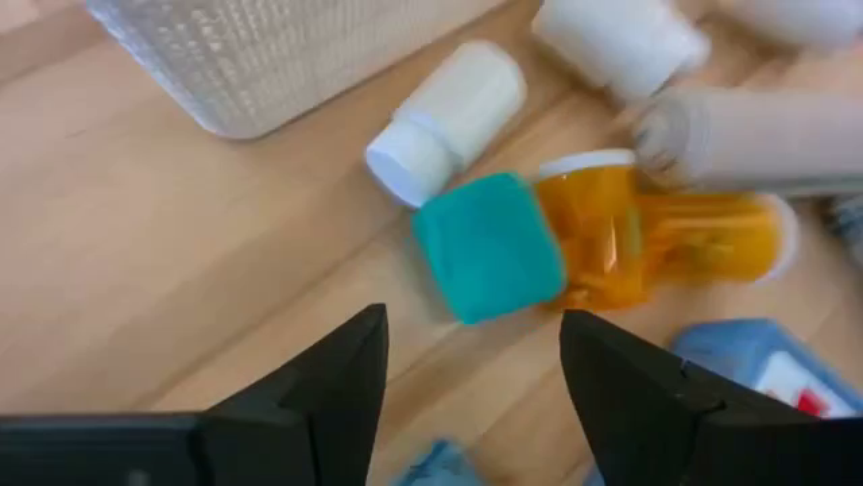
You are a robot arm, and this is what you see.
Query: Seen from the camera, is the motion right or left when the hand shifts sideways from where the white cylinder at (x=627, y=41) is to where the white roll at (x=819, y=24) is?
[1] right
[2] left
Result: 1
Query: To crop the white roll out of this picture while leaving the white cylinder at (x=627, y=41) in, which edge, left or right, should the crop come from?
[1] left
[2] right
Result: 2
